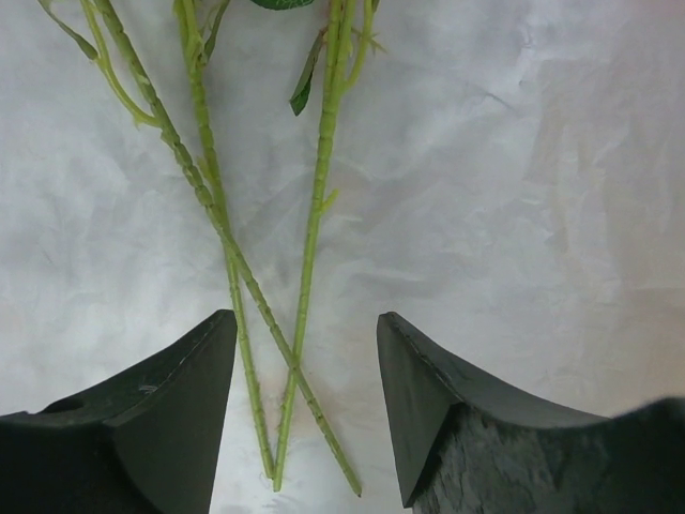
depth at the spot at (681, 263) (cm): 25.0
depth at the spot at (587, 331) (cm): 26.1
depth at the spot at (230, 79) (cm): 19.3
